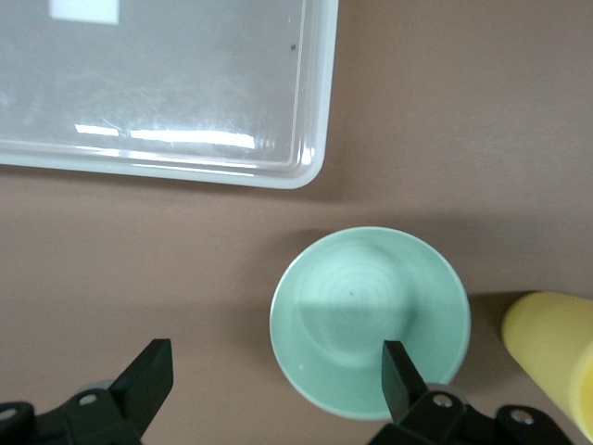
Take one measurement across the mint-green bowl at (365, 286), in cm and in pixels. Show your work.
True size ≈ 11.9 cm
Opposite edges: (282, 369), (453, 270)
Size in the image = √((453 − 282)² + (369 − 270)²) = 198 px
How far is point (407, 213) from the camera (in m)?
0.25
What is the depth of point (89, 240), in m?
0.25
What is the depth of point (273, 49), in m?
0.24
